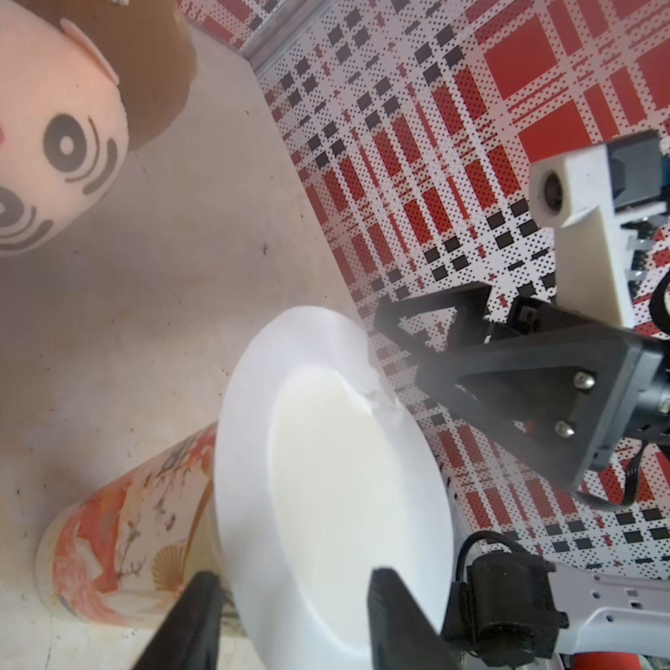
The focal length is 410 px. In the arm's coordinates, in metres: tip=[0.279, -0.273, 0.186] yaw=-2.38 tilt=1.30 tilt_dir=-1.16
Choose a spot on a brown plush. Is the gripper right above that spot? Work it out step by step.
Brown plush: pixel (139, 34)
Spot straight below the gripper: (282, 592)
Offset right in the picture ≈ -0.078 m
Offset up in the picture ≈ 0.305 m
Picture right, in the arm's axes = (cos(yaw), sin(yaw)) = (cos(-2.38), sin(-2.38)) = (-0.724, -0.690)
Picture up, in the arm's axes = (-sin(yaw), cos(yaw)) = (0.690, -0.724)
Move = offset right * picture right + offset up * picture up = -0.078 * (-0.724, -0.690) + 0.305 * (0.690, -0.724) = (0.267, -0.167) m
Goal = tip + move = (0.279, -0.273) + (0.267, -0.167) = (0.546, -0.440) m
Distance to move = sqrt(0.267^2 + (-0.167)^2) = 0.315 m
Lined up (within 0.02 m)? 0.315 >= 0.02, so no
